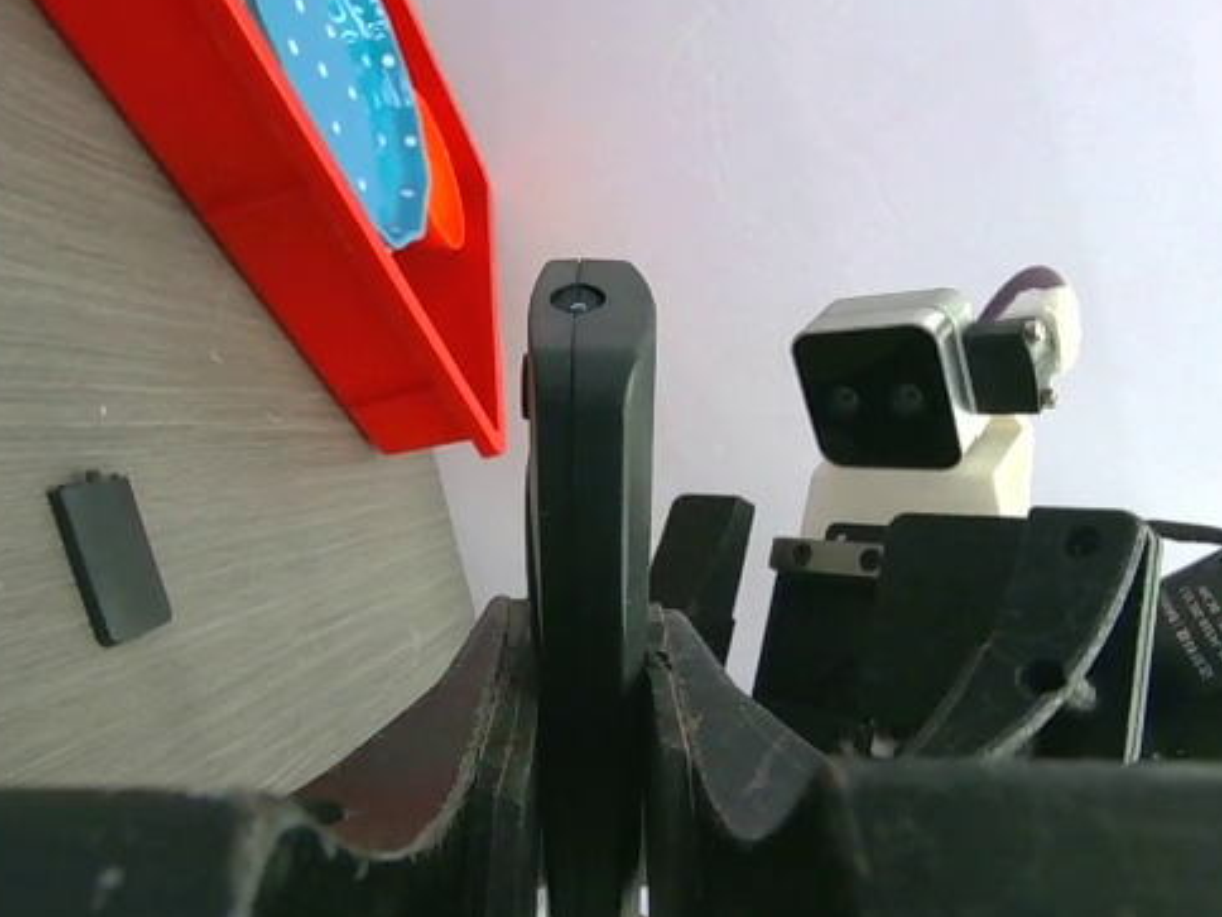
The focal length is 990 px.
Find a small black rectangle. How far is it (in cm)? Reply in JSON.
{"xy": [97, 511], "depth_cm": 34.0}
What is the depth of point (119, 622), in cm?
33.8
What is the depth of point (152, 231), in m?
0.426
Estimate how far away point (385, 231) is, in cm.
56.4
